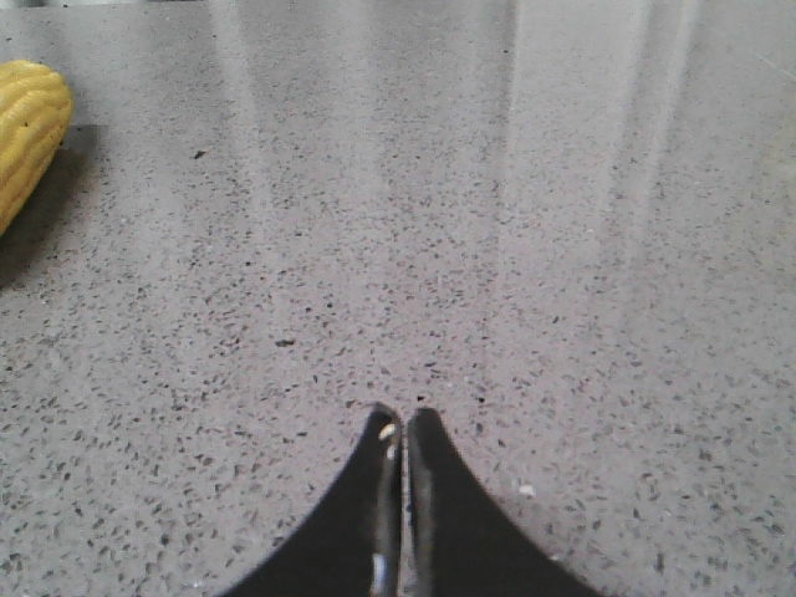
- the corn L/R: left
